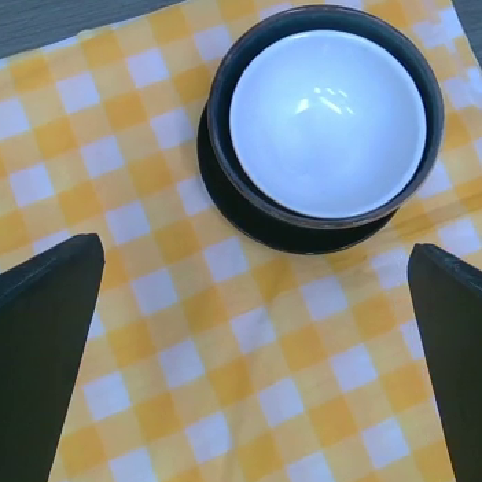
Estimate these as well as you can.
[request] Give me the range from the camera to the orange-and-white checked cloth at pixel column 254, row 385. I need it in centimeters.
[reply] 34.9 centimeters
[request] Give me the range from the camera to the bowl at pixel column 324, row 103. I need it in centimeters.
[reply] 35.6 centimeters
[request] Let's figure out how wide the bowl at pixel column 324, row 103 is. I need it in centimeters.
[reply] 14.0 centimeters
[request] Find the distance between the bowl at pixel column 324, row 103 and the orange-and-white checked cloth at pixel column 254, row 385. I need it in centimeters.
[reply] 19.0 centimeters
